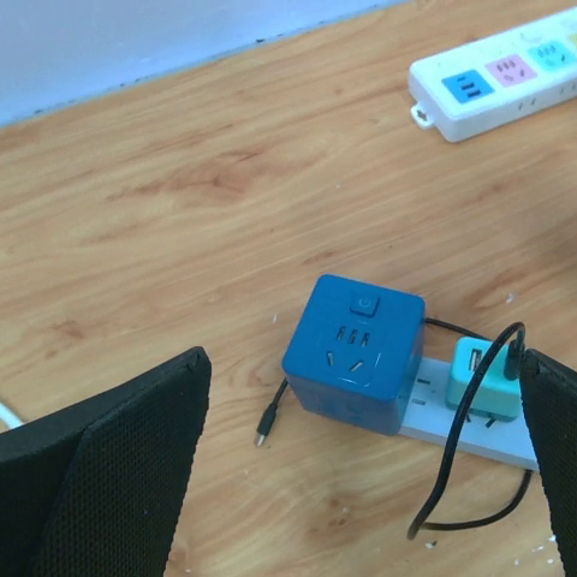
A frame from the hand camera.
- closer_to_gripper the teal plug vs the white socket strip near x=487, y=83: the teal plug
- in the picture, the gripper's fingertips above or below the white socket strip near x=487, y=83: below
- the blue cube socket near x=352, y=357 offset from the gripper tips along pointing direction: 5.6 cm
